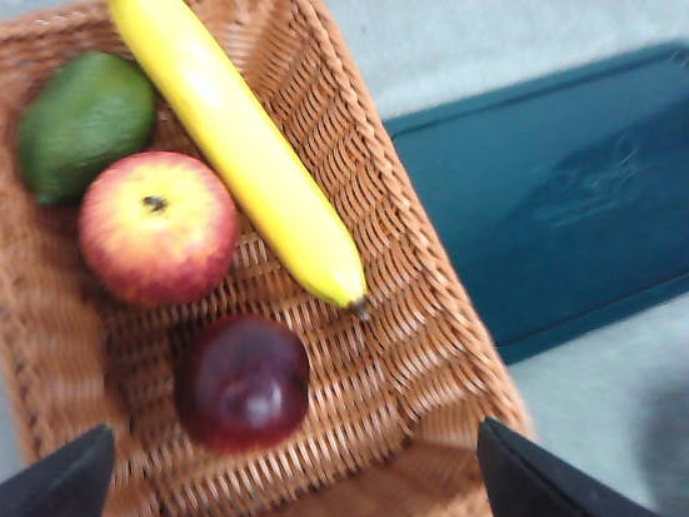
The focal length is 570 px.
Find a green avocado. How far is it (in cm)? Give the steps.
Position in the image: (85, 120)
Edge pixels: (20, 171), (143, 75)
Apparent size = √((143 − 20)² + (171 − 75)²) = 156 px
Physical size ≈ 7.6 cm
Depth = focal length × physical size / apparent size = 570 × 7.6 / 156 = 27.8 cm
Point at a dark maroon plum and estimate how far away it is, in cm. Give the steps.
Position in the image: (245, 383)
Edge pixels: (242, 314), (242, 451)
Apparent size = 451 − 314 = 137 px
Physical size ≈ 5.7 cm
Depth = focal length × physical size / apparent size = 570 × 5.7 / 137 = 23.7 cm
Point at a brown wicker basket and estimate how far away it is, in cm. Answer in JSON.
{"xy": [413, 413], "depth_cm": 29.0}
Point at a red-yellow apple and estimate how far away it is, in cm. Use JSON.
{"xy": [156, 225], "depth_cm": 23.9}
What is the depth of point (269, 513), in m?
0.27
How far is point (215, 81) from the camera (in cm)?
28.0
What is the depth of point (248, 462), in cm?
27.7
